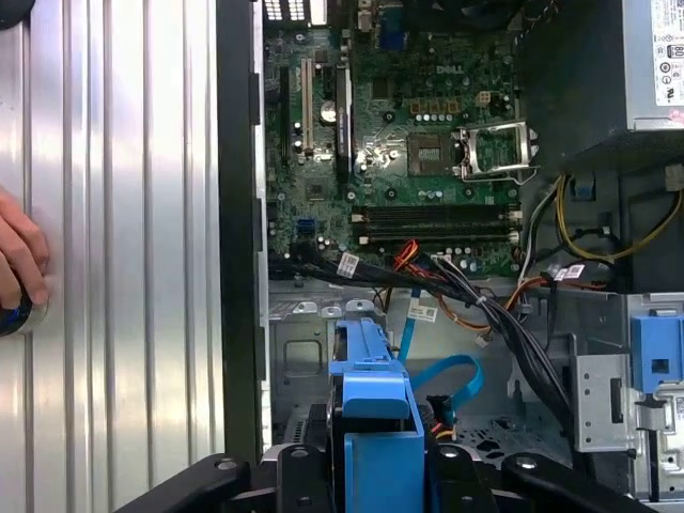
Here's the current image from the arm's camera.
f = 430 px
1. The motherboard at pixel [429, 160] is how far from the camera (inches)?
16.1 in
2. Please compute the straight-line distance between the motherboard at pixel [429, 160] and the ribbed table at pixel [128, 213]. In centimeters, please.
30.1 cm
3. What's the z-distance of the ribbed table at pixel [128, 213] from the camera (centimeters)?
42.1 cm
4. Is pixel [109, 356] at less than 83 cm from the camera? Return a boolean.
true
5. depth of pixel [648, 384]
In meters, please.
0.256 m
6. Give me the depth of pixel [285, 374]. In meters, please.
0.416 m
